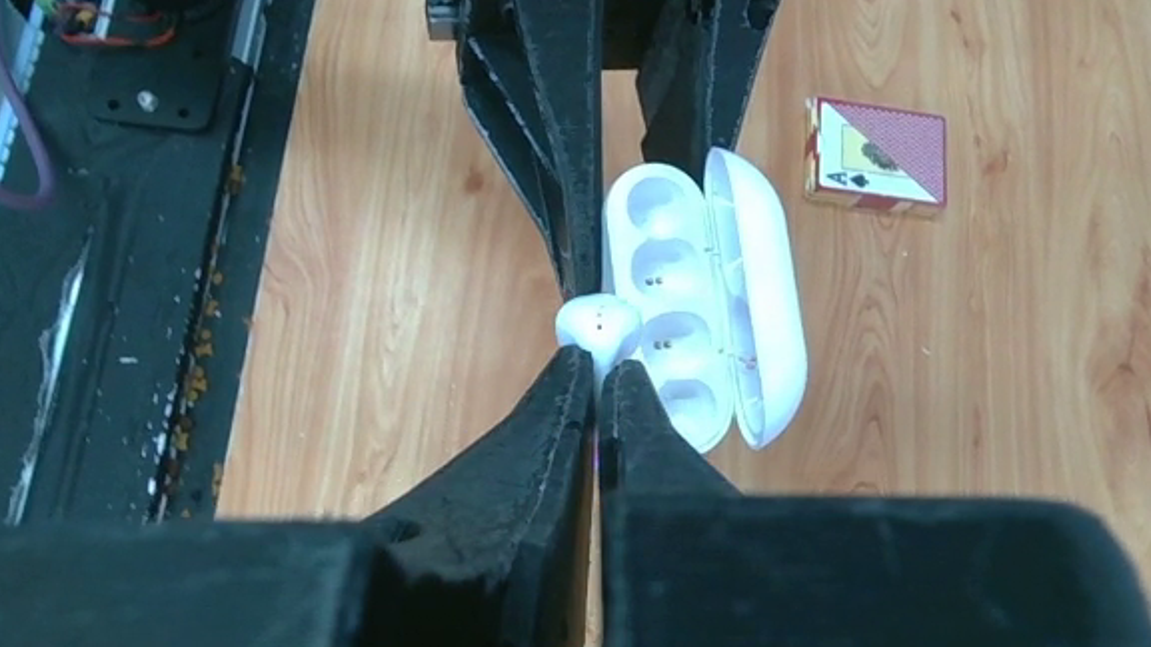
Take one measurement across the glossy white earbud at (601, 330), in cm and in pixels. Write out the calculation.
True size ~ 1.2 cm
Endpoints: (581, 347), (633, 306)
Size in the image = sqrt((633 - 581)**2 + (347 - 306)**2) = 66 px
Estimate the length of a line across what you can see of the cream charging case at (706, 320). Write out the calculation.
True size ~ 6.0 cm
Endpoints: (681, 173), (726, 432)
Size in the image = sqrt((726 - 681)**2 + (432 - 173)**2) = 263 px
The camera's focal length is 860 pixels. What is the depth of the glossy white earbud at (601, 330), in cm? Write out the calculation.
Depth = focal length * true size / size in the image = 860 * 1.2 / 66 = 15.6 cm
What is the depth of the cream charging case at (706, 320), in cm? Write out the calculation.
Depth = focal length * true size / size in the image = 860 * 6.0 / 263 = 19.6 cm
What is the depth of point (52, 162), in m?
0.494
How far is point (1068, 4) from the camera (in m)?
0.632
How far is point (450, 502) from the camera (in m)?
0.084
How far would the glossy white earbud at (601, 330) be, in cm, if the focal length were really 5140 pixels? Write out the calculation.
Depth = focal length * true size / size in the image = 5140 * 1.2 / 66 = 93.5 cm
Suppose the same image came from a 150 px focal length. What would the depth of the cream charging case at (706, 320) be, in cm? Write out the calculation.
Depth = focal length * true size / size in the image = 150 * 6.0 / 263 = 3.4 cm
